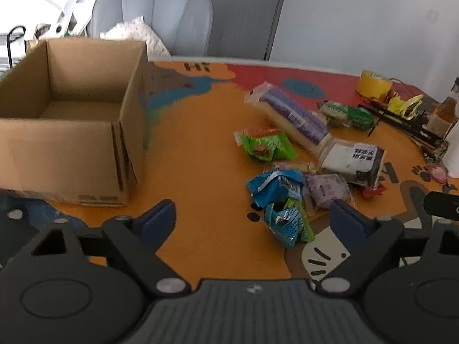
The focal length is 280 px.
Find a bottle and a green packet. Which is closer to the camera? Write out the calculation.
Bottle: at (442, 119), depth ≈ 49.0 cm
Green packet: at (274, 146), depth ≈ 32.8 cm
Depths: 32.8 < 49.0
Answer: green packet
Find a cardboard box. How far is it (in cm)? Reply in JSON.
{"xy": [59, 129], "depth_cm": 17.4}
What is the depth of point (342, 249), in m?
0.26
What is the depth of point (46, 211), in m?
0.21
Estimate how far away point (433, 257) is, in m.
0.06
